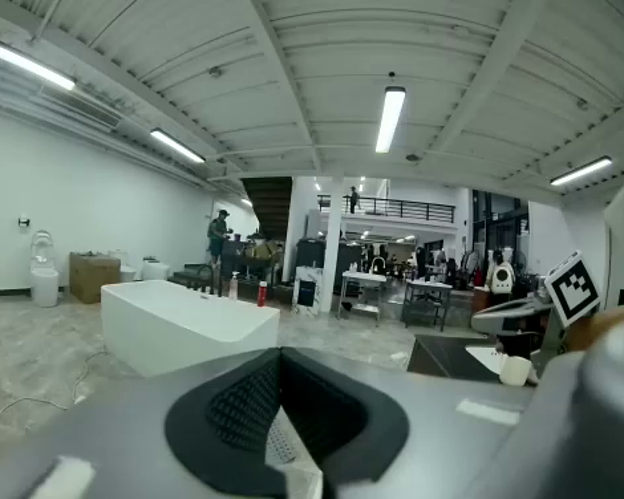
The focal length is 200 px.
> which of the surface at [422, 313] and the surface at [298, 210] does the camera see from farther away
The surface at [298, 210].
> which of the surface at [284, 129] and the surface at [187, 244] does the camera see from farther away
The surface at [187, 244].
> Range to the surface at [182, 274]?
4.14 meters.
> I'm checking: the surface at [179, 182] further than 6.8 meters from the camera? Yes or no?
No.
